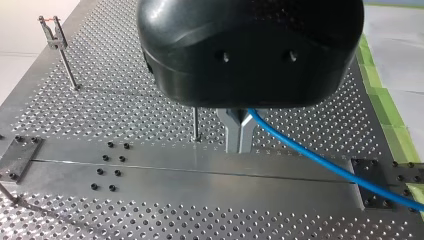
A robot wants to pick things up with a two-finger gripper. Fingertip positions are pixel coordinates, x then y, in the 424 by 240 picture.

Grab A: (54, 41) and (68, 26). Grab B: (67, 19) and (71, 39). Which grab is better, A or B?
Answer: A

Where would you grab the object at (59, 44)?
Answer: [[32, 31], [75, 34]]

